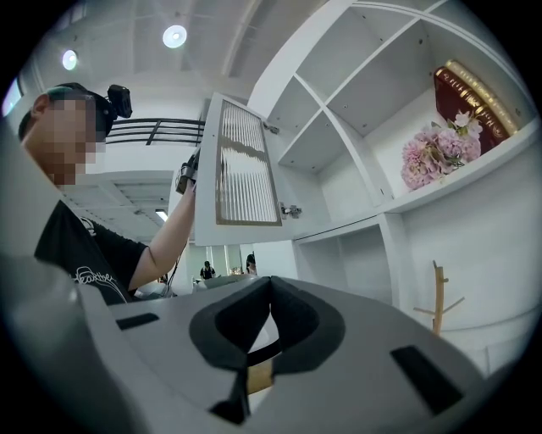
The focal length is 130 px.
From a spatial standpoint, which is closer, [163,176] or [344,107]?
[344,107]

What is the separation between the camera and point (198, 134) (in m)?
1.959

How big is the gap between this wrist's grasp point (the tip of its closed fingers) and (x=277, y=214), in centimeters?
32.3

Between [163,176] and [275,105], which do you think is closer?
[275,105]

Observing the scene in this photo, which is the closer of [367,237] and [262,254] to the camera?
[367,237]

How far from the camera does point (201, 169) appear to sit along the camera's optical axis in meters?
0.339

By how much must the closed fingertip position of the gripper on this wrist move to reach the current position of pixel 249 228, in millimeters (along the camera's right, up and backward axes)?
(-55, 14, -260)

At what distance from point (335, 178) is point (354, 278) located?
16.91 inches

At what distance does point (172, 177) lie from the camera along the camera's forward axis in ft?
4.768

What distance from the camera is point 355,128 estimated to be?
0.341 meters

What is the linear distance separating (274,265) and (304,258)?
0.715m

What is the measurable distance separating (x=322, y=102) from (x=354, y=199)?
35.9 centimetres

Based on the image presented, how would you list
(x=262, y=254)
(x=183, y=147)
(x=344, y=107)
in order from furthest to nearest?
(x=183, y=147)
(x=262, y=254)
(x=344, y=107)

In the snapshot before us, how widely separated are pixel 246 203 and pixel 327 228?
0.800 ft

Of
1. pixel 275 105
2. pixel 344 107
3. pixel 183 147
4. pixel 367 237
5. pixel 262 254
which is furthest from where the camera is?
pixel 183 147

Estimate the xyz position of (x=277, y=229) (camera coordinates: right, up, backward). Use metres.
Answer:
(0.022, -0.046, -0.404)

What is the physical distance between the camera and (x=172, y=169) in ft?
4.428

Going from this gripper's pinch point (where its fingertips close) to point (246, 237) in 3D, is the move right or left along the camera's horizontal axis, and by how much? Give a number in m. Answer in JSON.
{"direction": "left", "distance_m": 0.060}

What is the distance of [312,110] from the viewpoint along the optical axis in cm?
55.6

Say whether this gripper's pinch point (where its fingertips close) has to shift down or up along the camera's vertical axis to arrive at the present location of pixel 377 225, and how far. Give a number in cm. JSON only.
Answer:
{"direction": "up", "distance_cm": 3.4}

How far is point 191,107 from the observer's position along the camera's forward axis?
2.279 meters

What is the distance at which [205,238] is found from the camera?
303 millimetres

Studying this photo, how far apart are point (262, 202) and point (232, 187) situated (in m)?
0.105

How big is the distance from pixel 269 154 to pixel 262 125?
0.198m

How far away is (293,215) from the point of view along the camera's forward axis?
450mm

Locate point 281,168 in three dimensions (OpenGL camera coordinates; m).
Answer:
(0.045, 0.191, -0.506)

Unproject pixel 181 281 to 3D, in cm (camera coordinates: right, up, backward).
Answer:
(-88.4, -66.6, -103.5)
